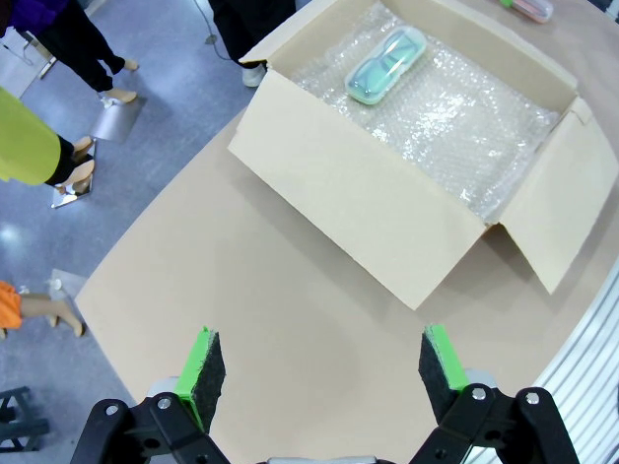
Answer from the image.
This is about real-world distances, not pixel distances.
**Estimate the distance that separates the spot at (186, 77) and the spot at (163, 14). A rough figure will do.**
Roughly 0.77m.

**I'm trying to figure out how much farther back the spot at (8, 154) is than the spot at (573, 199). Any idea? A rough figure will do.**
By about 0.72m.

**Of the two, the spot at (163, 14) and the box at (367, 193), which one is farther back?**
The spot at (163, 14) is the farther one.

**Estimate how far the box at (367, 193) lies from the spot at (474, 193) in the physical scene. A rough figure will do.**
About 0.17m.

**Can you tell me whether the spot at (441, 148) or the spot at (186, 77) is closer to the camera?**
It looks like the spot at (441, 148) is nearer.

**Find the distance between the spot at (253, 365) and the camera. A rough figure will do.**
It's roughly 0.45m from the lens.

